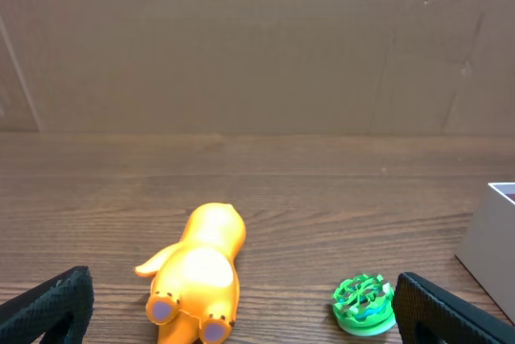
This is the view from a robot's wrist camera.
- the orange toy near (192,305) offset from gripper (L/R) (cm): left by 3.7
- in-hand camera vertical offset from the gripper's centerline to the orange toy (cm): down by 10.7
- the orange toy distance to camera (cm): 21.7
